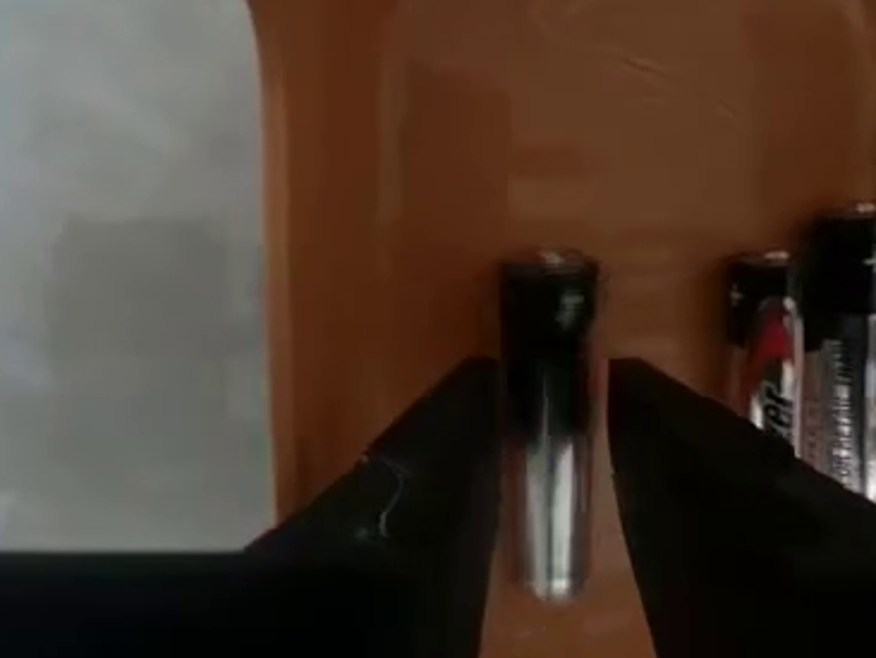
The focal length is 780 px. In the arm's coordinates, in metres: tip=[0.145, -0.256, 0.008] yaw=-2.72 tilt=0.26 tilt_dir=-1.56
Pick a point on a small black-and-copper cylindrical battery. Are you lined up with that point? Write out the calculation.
Small black-and-copper cylindrical battery: at (551, 276)
Where the gripper would land: (549, 389)
Gap right in the picture ≈ -0.001 m
Gap up in the picture ≈ 0.017 m
Picture right, in the arm's axes = (cos(yaw), sin(yaw)) = (cos(-2.72), sin(-2.72)) = (-0.912, -0.409)
Picture up, in the arm's axes = (-sin(yaw), cos(yaw)) = (0.409, -0.912)
Move = gap right × picture right + gap up × picture up = -0.001 × (-0.912, -0.409) + 0.017 × (0.409, -0.912) = (0.008, -0.015) m
New position = tip + move = (0.145, -0.256) + (0.008, -0.015) = (0.153, -0.271) m
Length of the move = √(0.008² + (-0.015)²) = 0.017 m
Lined up (within 0.02 m)? 0.017 < 0.02, so yes
